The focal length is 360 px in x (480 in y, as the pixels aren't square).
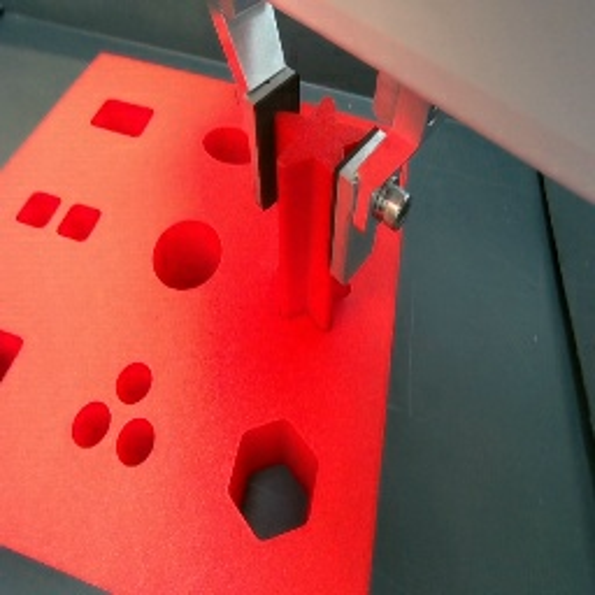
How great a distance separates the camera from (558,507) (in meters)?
0.197

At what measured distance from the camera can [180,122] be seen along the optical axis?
0.774ft

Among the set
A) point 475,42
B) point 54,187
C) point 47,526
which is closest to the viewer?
point 475,42

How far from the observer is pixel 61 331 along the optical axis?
167 mm

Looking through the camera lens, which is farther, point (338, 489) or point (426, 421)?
point (426, 421)

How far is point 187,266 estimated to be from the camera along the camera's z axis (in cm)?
21.6

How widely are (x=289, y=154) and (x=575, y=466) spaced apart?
0.215 meters

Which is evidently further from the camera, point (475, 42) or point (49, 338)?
point (49, 338)

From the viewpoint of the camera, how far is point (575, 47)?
0.057m

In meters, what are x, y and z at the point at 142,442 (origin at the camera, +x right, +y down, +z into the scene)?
(-0.065, 0.048, 0.158)

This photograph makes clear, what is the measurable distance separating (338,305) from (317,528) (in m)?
0.078

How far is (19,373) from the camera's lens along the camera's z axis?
0.515ft

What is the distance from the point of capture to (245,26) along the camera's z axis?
119mm

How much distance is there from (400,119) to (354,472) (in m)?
0.102

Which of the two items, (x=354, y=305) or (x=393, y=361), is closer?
(x=354, y=305)

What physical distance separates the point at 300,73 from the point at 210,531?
30.7 centimetres

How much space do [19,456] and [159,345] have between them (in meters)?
0.061

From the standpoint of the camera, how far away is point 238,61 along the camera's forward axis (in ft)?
0.397

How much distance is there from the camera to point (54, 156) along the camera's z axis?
216 millimetres

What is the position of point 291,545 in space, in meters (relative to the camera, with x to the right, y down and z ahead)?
(0.000, 0.069, 0.135)

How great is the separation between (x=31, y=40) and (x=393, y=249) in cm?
39.0

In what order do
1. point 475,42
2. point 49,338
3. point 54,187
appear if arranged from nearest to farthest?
point 475,42
point 49,338
point 54,187

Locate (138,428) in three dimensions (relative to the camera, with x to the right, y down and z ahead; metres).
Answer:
(-0.065, 0.042, 0.154)
